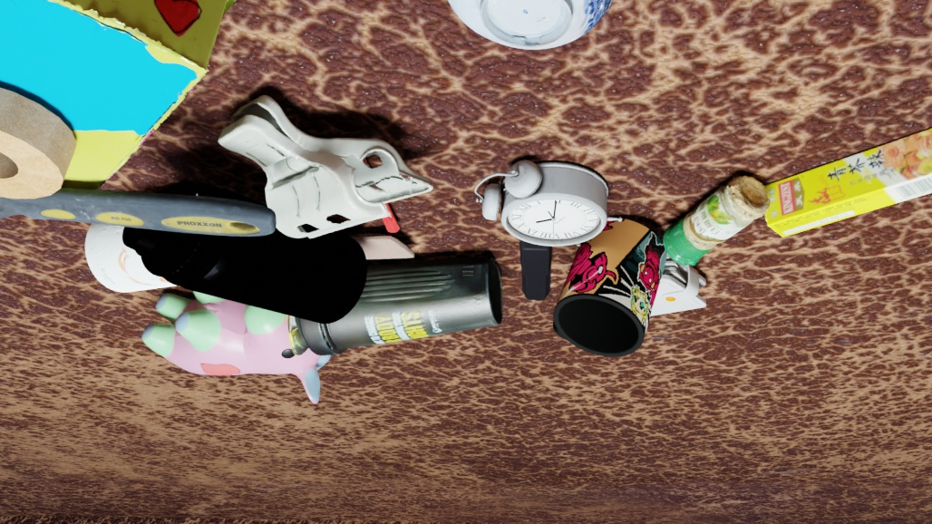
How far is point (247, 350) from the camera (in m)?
0.888
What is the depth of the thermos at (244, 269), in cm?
70.7
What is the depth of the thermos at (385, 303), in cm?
85.3
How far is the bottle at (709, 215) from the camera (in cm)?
72.6
